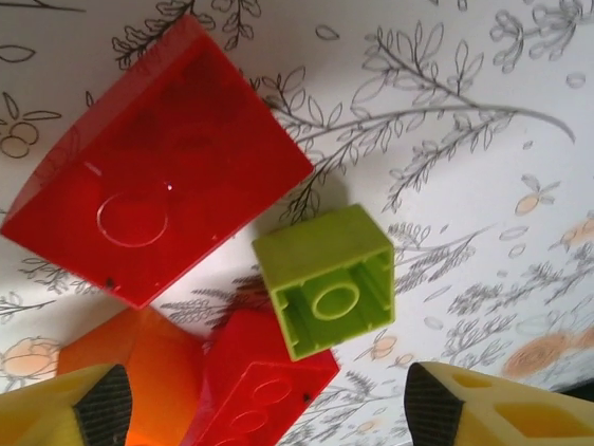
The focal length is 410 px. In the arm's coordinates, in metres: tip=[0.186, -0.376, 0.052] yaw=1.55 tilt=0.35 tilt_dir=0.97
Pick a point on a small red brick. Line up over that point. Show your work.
Small red brick: pixel (256, 383)
Going straight down, the gripper lands at: (229, 277)
Error right in the image ≈ 0.001 m
Error up in the image ≈ -0.022 m
Image right, in the arm's axes = (cos(yaw), sin(yaw)) = (cos(1.55), sin(1.55)) = (0.021, 1.000)
Image up, in the arm's axes = (-sin(yaw), cos(yaw)) = (-1.000, 0.021)
Move = error right · image right + error up · image up = 0.001 · (0.021, 1.000) + (-0.022) · (-1.000, 0.021) = (0.022, 0.001) m
New position = tip + move = (0.186, -0.376) + (0.022, 0.001) = (0.208, -0.375) m
Length of the move = √(0.022² + 0.001²) = 0.022 m
Lined up before moving (within 0.02 m)? 0.022 ≥ 0.02, so no
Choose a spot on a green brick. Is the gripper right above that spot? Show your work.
Green brick: pixel (325, 283)
Going straight down, the gripper lands at: (229, 277)
Error right in the image ≈ 0.021 m
Error up in the image ≈ 0.011 m
Image right, in the arm's axes = (cos(yaw), sin(yaw)) = (cos(1.55), sin(1.55)) = (0.021, 1.000)
Image up, in the arm's axes = (-sin(yaw), cos(yaw)) = (-1.000, 0.021)
Move = error right · image right + error up · image up = 0.021 · (0.021, 1.000) + 0.011 · (-1.000, 0.021) = (-0.011, 0.021) m
New position = tip + move = (0.186, -0.376) + (-0.011, 0.021) = (0.175, -0.355) m
Length of the move = √((-0.011)² + 0.021²) = 0.024 m
Lined up (within 0.02 m)? 0.024 ≥ 0.02, so no
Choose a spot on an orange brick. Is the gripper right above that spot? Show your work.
Orange brick: pixel (145, 378)
Going straight down, the gripper lands at: (229, 277)
Error right in the image ≈ -0.028 m
Error up in the image ≈ -0.013 m
Image right, in the arm's axes = (cos(yaw), sin(yaw)) = (cos(1.55), sin(1.55)) = (0.021, 1.000)
Image up, in the arm's axes = (-sin(yaw), cos(yaw)) = (-1.000, 0.021)
Move = error right · image right + error up · image up = -0.028 · (0.021, 1.000) + (-0.013) · (-1.000, 0.021) = (0.012, -0.028) m
New position = tip + move = (0.186, -0.376) + (0.012, -0.028) = (0.198, -0.404) m
Length of the move = √(0.012² + (-0.028)²) = 0.030 m
Lined up (within 0.02 m)? 0.030 ≥ 0.02, so no
